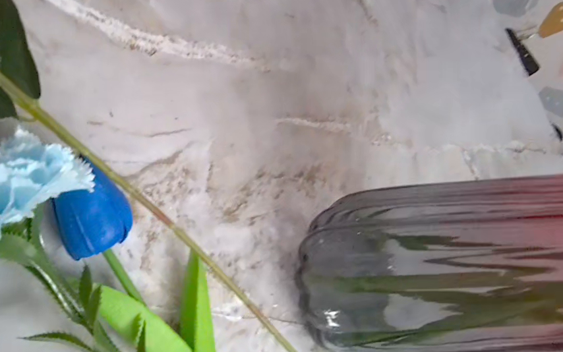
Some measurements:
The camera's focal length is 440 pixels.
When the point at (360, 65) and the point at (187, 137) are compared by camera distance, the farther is the point at (360, 65).
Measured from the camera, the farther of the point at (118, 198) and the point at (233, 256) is the point at (233, 256).
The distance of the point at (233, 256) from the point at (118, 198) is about 91 mm.
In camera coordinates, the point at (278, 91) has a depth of 304 mm.
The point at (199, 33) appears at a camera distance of 270 mm.
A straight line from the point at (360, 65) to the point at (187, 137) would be 163 mm long.
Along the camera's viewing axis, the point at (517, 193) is 218 mm out.
